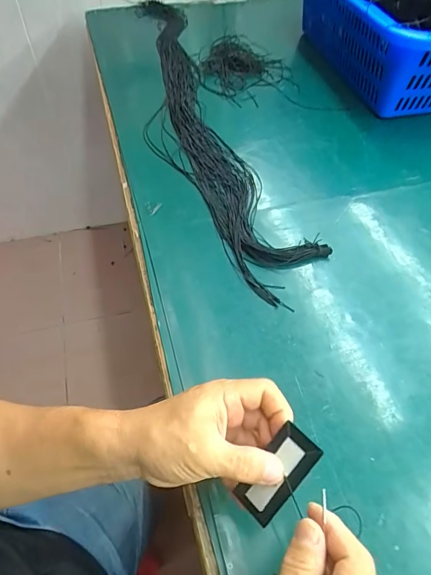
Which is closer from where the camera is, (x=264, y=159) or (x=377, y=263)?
(x=377, y=263)

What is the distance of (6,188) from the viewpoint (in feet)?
4.522

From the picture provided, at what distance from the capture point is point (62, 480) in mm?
324

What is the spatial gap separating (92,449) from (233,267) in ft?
0.894

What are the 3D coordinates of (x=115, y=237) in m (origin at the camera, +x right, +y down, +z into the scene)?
(-0.388, -0.196, 1.584)

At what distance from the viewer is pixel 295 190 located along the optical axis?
23.62 inches

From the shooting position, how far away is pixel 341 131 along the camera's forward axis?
687 millimetres

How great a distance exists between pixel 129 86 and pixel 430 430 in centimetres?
102.4

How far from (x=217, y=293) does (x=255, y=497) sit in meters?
0.229

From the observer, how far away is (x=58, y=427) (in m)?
0.323

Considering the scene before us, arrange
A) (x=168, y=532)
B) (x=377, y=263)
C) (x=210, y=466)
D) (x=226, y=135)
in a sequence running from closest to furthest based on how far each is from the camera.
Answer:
(x=210, y=466) → (x=377, y=263) → (x=226, y=135) → (x=168, y=532)

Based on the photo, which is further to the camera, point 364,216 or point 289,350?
point 364,216

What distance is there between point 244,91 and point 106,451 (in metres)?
0.683

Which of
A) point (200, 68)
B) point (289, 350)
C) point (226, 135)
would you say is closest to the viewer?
point (289, 350)

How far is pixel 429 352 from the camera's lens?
449mm

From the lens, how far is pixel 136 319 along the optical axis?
1.362 metres

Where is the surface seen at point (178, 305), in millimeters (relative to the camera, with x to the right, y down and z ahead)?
(-42, 21, 476)

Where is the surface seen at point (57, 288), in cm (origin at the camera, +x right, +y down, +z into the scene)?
(-56.1, 0.1, 145.2)

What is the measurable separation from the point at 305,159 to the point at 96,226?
113.4 cm

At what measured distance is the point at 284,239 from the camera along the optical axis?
546 mm

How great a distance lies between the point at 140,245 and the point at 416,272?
348 mm

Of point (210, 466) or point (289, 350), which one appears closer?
point (210, 466)

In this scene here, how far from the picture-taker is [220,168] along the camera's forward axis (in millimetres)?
620
